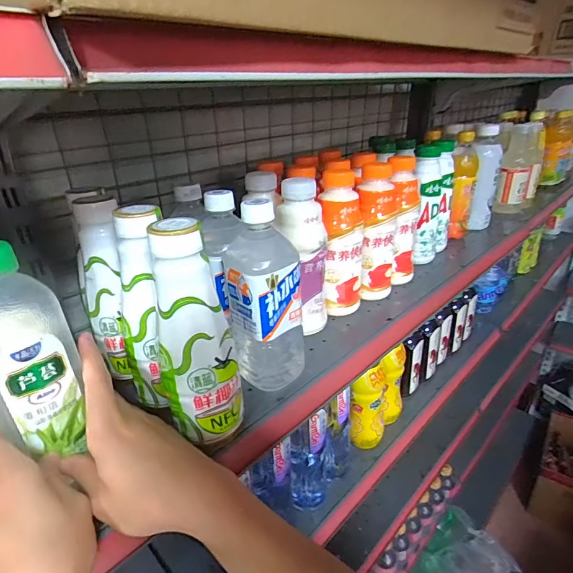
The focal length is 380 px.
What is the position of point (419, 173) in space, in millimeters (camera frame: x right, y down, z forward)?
(222, -189, 643)

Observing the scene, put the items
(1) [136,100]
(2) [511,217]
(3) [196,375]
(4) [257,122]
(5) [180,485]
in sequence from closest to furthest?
(5) [180,485] → (3) [196,375] → (1) [136,100] → (4) [257,122] → (2) [511,217]

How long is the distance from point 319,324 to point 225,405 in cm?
20.7

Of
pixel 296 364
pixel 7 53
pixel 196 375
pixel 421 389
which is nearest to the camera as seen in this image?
pixel 7 53

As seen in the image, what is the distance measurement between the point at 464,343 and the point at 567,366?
1798mm

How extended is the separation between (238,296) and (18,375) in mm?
184

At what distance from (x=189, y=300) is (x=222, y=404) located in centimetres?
9.9

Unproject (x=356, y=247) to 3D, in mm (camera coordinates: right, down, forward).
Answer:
(93, -52, 510)

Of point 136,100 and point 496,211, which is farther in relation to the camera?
point 496,211

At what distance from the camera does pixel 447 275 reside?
0.733 metres

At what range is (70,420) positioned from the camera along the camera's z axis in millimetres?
304

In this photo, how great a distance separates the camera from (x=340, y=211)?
0.492 meters

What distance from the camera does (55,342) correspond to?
286 mm

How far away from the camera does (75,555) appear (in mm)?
234

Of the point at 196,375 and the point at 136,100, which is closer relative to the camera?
the point at 196,375

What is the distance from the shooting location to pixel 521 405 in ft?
6.971

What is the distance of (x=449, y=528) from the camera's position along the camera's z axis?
1.282m

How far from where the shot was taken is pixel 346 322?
543 mm

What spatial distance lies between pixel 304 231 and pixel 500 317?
86.2cm

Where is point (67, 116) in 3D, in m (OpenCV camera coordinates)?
(-0.250, -0.194, 0.438)

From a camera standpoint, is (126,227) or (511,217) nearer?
(126,227)

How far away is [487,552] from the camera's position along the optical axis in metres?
1.224

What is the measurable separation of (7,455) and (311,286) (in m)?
0.329
